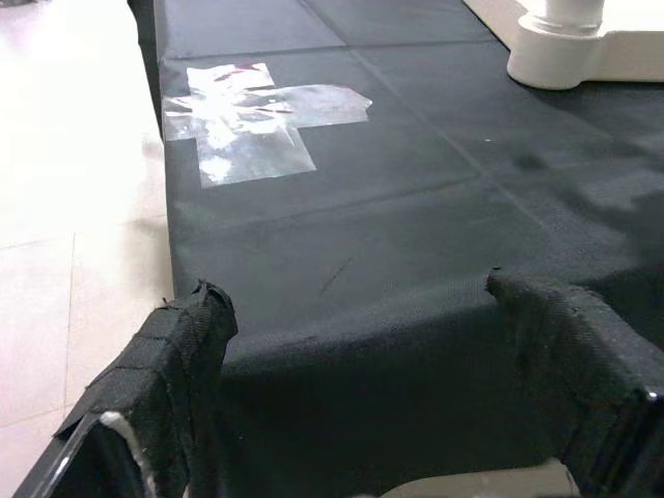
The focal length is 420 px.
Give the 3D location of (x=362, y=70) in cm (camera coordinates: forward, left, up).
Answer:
(38.7, -2.3, 16.5)

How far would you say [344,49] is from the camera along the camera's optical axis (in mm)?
417

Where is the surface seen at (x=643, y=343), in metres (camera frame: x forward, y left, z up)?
(0.068, -0.050, -0.015)

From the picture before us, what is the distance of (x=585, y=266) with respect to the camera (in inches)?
8.50

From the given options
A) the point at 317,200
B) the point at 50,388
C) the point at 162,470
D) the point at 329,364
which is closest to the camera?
the point at 162,470

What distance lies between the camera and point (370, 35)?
1.455 feet

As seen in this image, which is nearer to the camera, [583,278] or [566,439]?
[566,439]

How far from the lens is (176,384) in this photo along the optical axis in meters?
0.071

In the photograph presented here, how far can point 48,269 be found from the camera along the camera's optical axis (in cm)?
103.6

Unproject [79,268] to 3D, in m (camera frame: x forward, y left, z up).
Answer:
(1.048, 0.649, -0.050)

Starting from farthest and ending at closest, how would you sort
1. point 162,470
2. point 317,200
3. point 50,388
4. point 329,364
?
point 50,388 → point 317,200 → point 329,364 → point 162,470

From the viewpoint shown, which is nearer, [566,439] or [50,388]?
[566,439]

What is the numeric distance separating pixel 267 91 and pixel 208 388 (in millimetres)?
308

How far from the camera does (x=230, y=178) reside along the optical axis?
263 millimetres

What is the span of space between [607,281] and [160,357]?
0.713 feet

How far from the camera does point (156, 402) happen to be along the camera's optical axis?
0.213 feet

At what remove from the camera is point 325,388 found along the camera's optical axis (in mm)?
180

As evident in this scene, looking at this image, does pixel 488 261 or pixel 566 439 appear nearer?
pixel 566 439

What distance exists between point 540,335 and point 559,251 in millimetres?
161

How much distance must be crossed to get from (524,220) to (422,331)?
0.343ft

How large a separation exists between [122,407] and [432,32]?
0.500m

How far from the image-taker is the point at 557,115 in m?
0.339

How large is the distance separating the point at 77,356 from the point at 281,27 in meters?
0.791
